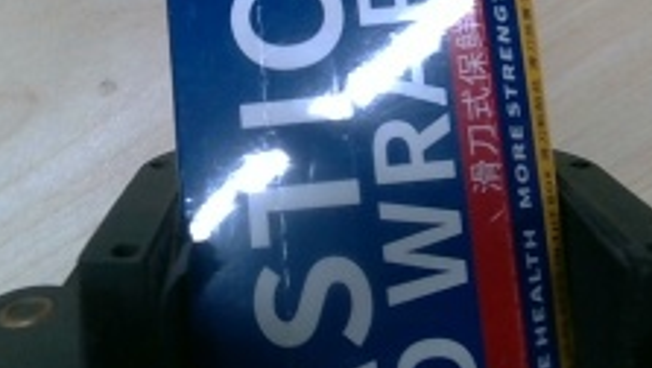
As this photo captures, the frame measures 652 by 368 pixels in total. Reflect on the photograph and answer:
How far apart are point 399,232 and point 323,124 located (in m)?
0.015

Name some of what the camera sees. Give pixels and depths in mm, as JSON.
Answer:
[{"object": "plastic wrap box", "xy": [358, 243], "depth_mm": 70}]

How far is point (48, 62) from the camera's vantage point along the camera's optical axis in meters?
0.127

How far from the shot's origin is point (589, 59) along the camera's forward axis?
0.478 feet

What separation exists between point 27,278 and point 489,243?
9.5cm

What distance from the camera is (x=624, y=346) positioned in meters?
0.070

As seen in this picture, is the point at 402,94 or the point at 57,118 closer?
the point at 402,94

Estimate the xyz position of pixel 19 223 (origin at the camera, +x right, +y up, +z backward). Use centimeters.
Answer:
(-6.1, -0.8, -12.4)

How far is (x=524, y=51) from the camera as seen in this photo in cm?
7.3

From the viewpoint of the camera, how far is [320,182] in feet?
0.232

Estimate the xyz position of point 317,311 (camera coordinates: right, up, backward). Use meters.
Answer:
(-0.001, -0.014, -0.070)

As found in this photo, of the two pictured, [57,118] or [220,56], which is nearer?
[220,56]

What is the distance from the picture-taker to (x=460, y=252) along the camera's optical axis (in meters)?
0.071

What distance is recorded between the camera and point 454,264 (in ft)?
0.231

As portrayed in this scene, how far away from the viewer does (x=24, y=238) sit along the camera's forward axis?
0.408ft

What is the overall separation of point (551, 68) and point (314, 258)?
0.097m

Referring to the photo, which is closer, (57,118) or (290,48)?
(290,48)
